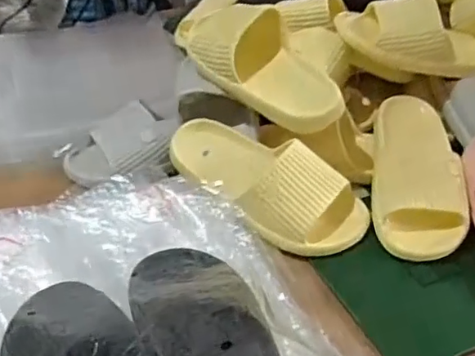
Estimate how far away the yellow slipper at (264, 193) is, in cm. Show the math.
Opposite edges: (191, 120), (354, 245)
Actual size parallel to the image plane ~ 23.9 cm
Size in the image = sqrt((354 - 191)**2 + (245 - 120)**2) = 205 px
Focal length ~ 560 px
Distance = focal length * actual size / size in the image = 560 * 23.9 / 205 = 65.3 cm
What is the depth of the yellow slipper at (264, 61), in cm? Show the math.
Opposite edges: (214, 10), (314, 133)
Actual size parallel to the image plane ~ 19.9 cm
Size in the image = sqrt((314 - 214)**2 + (133 - 10)**2) = 159 px
Distance = focal length * actual size / size in the image = 560 * 19.9 / 159 = 70.1 cm
